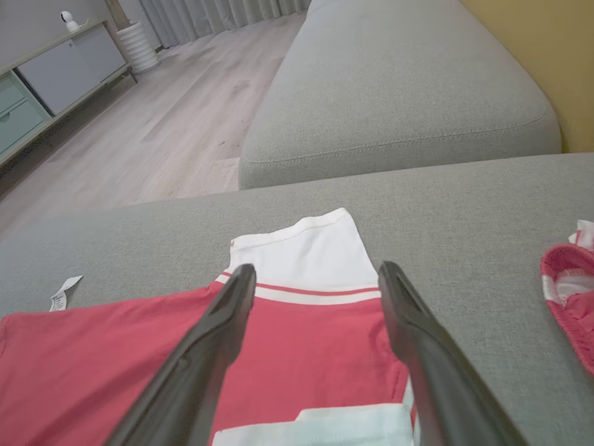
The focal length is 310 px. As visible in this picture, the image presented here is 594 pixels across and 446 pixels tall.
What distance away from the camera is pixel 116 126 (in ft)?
6.817

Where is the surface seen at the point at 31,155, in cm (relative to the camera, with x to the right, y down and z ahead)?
(-181.9, -46.0, 216.1)

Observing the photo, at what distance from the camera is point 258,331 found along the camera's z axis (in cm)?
24.5

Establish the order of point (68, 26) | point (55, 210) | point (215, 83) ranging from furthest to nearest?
1. point (68, 26)
2. point (215, 83)
3. point (55, 210)

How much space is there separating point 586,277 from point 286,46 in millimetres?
2507

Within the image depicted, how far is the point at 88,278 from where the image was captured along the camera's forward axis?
1.214 feet

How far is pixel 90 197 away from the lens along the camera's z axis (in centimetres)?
143.1

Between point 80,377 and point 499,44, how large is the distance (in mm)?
855

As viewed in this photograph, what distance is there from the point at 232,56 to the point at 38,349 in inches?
105.60

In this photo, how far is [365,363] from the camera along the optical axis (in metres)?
0.202

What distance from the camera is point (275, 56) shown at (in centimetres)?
220.8

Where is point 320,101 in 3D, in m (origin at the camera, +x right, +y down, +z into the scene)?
(0.045, -0.231, 0.599)

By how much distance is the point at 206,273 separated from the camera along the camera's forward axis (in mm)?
315

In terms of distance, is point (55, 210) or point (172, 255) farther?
point (55, 210)

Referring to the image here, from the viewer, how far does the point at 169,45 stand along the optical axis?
3.602 m

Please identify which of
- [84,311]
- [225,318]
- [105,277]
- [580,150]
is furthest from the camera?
[580,150]

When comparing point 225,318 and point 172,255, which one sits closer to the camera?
point 225,318

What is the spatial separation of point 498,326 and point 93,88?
9.434ft

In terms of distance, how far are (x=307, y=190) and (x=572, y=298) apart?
28.7cm

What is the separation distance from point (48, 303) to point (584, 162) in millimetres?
633

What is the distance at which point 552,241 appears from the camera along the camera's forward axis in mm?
240

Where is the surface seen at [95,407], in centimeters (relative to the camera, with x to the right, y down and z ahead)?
(-16.4, 15.0, 23.9)

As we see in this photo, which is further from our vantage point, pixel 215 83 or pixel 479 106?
pixel 215 83
